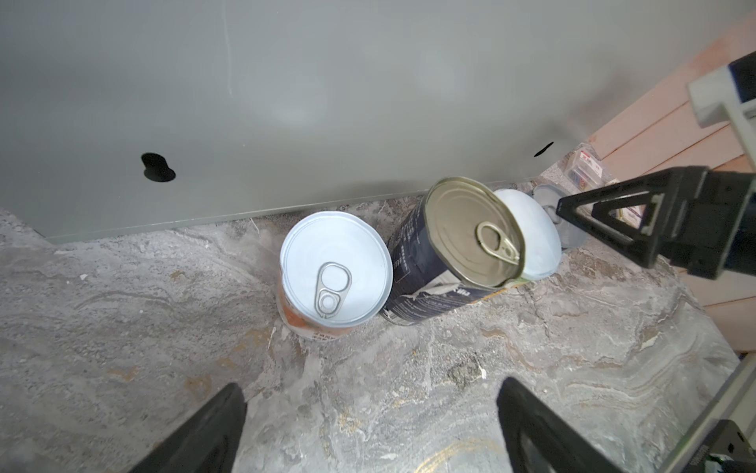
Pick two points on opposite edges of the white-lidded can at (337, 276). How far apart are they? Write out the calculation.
Real size ≈ 7.2 cm
Edge pixels: (279, 271), (391, 281)
Size in pixels = √((391 − 279)² + (281 − 271)²) = 112 px
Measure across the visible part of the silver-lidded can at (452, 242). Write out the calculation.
Real size ≈ 8.8 cm
Edge pixels: (393, 264), (514, 220)
Size in pixels = √((514 − 393)² + (264 − 220)²) = 129 px
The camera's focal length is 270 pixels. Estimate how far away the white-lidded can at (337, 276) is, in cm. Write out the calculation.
Depth = focal length × real size ÷ size in pixels = 270 × 7.2 ÷ 112 = 17.4 cm
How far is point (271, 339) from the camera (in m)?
0.197
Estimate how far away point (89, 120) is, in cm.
11.7
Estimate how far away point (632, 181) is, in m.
0.195
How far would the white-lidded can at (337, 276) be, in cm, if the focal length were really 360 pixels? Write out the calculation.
Depth = focal length × real size ÷ size in pixels = 360 × 7.2 ÷ 112 = 23.1 cm
